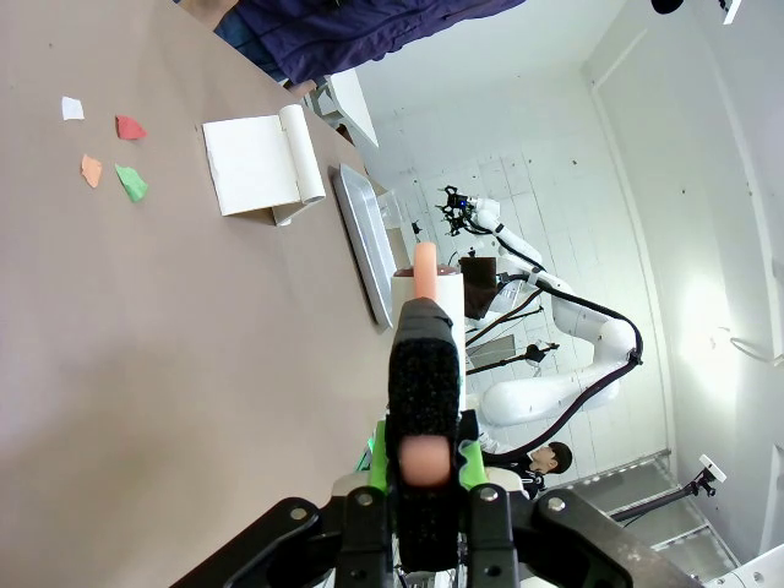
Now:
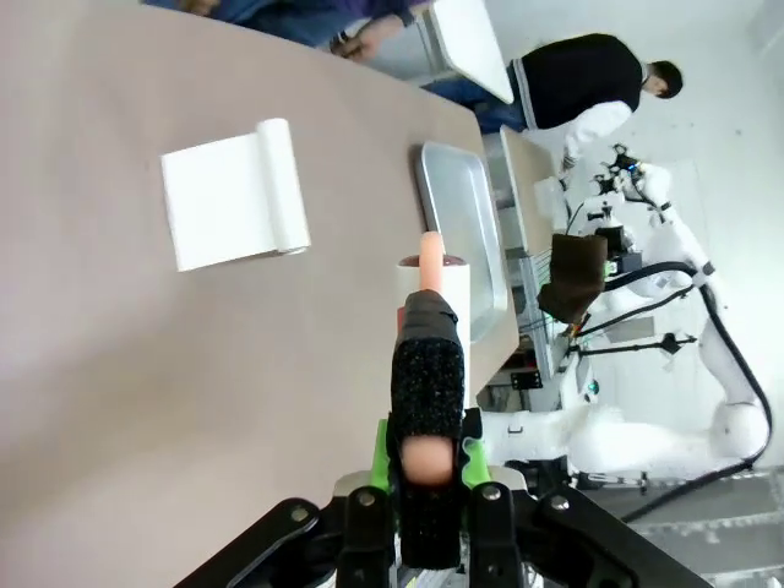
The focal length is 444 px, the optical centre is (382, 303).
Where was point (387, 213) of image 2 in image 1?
[323, 211]
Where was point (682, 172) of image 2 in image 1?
[527, 206]
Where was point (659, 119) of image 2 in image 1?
[502, 162]
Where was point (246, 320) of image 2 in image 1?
[257, 264]
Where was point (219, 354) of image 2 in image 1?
[245, 285]
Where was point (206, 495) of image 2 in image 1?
[248, 402]
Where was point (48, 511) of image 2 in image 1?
[136, 393]
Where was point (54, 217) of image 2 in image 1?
[146, 143]
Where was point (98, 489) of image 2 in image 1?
[174, 379]
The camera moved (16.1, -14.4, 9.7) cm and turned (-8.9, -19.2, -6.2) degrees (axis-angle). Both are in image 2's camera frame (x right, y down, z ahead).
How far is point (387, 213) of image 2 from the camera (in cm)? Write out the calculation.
Match in image 1: (323, 211)
Lens distortion: small
Corrected for the turn = (323, 211) rotated by (8.9, 19.2, 6.2) degrees = (489, 135)
Parallax in x = 489 - 387 = 102 px
Pixels from centre = 489 - 382 = 107 px
Depth = (focal length · move right - pixels from centre · move ahead) / parallax = (444 · 16.1 - 107 · 9.7) / 102 = (7148.4 - 1037.9) / 102 = 6110.5 / 102 = 59.9 cm
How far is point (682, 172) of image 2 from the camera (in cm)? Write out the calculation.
Match in image 1: (527, 206)
Lens distortion: too large to triangulate
Depth by eye ≈ 305.0 cm
